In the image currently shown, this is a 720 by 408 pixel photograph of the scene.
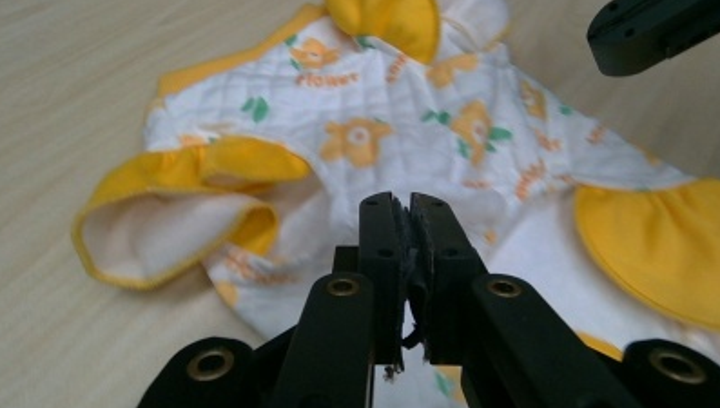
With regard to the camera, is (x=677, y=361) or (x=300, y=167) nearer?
(x=677, y=361)

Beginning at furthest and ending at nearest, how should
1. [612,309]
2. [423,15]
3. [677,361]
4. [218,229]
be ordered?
[423,15] → [612,309] → [218,229] → [677,361]

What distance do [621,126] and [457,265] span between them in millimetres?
206

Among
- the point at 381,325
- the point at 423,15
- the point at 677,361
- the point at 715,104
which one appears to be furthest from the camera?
the point at 715,104

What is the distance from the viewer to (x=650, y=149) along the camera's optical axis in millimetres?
217

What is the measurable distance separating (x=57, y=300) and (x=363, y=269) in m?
0.142

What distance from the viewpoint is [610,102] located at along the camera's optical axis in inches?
9.14

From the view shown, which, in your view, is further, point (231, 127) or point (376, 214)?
point (231, 127)

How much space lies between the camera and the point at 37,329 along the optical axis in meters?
0.148

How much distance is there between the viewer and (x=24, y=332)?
14.8 cm

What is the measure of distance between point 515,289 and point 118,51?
0.239 metres

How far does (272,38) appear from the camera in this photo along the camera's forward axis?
209mm

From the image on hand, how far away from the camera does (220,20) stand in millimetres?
236

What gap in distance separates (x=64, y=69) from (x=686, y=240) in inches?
12.48

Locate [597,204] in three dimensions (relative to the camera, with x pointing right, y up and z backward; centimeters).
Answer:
(11.3, 0.0, -18.4)

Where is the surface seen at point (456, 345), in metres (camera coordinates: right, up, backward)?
(0.019, -0.029, -0.079)

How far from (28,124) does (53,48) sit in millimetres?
53

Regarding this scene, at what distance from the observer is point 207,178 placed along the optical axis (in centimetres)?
14.9

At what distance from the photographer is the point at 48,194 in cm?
17.4

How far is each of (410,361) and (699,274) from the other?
0.430ft

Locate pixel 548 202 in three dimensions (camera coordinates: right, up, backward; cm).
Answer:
(9.4, 0.1, -19.4)

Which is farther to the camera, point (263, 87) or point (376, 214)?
point (263, 87)

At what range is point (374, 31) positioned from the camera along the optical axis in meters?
0.200
